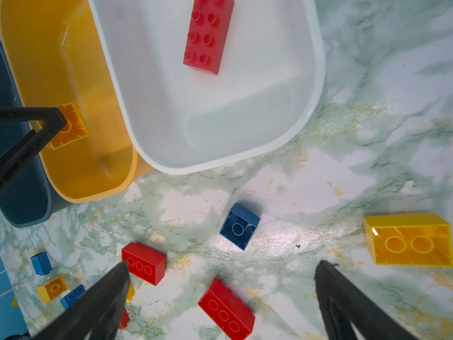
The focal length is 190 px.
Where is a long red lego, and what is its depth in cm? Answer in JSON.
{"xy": [212, 8], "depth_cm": 17.5}
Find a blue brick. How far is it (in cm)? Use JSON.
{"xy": [239, 227], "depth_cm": 20.6}
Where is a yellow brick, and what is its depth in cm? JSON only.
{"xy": [407, 240], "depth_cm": 15.1}
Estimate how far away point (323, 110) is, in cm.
17.6
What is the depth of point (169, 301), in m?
0.292
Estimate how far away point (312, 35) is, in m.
0.115
